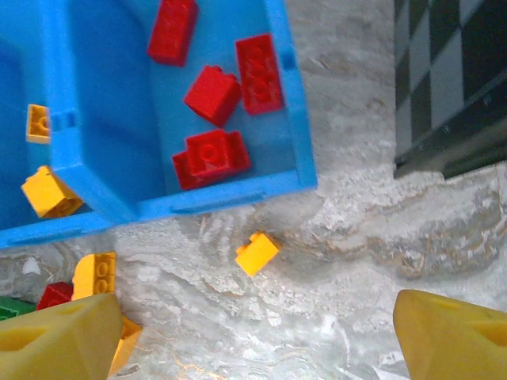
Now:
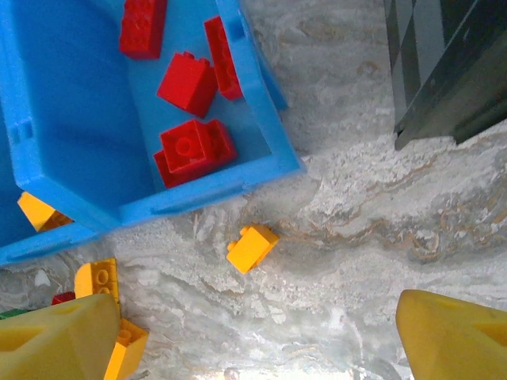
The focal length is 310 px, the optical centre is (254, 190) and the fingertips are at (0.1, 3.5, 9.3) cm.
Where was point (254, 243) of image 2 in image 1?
[264, 249]
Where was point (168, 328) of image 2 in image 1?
[163, 325]
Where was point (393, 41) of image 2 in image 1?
[401, 86]
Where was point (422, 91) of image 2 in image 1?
[434, 134]
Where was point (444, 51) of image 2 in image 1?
[464, 108]
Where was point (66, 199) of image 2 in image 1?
[97, 189]
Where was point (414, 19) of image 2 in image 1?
[431, 73]
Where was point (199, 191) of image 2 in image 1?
[222, 195]
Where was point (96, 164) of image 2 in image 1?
[122, 159]
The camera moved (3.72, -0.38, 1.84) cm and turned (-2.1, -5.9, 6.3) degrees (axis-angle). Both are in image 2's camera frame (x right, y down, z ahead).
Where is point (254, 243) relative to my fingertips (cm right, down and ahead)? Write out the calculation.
Same point in image 1: (264, 249)
Lens distortion: small
Without the rotation = (264, 249) rotated by (2.1, 5.9, -6.3) degrees = (302, 235)
Shift in x = 302 - 254 = 48 px
Pixels from centre = 302 - 254 = 48 px
Depth = (focal length * move right - pixels from centre * move ahead) / shift = (310 * 3.72 - 48 * 1.84) / 48 = (1153.2 - 88.32) / 48 = 1064.88 / 48 = 22.2 cm
Right of the camera = (x - centre x) * depth / focal length = (254 - 254) * 22.2 / 310 = 0.0 cm
Down from the camera = (y - centre y) * depth / focal length = (243 - 190) * 22.2 / 310 = 3.8 cm
Offset = (right, down, depth) - fingertips = (0.0, 3.8, 22.2) - (0.1, 3.5, 9.3) = (-0.1, 0.3, 12.9) cm
Between the fingers? no
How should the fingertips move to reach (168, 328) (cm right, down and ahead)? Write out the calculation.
Same point in image 1: (163, 325)
Lens distortion: small
Without the rotation = (163, 325) rotated by (2.1, 5.9, -6.3) degrees = (212, 316)
Shift in x = 212 - 168 = 44 px
Pixels from centre = 212 - 254 = -42 px
Depth = (focal length * move right - pixels from centre * move ahead) / shift = (310 * 3.72 - (-42) * 1.84) / 44 = (1153.2 - (-77.28)) / 44 = 1230.48 / 44 = 28.0 cm
Right of the camera ~ -7.9 cm
Down from the camera ~ 12.6 cm
Offset = (right, down, depth) - fingertips = (-7.9, 12.6, 28.0) - (0.1, 3.5, 9.3) = (-8.0, 9.1, 18.7) cm
Between the fingers? no
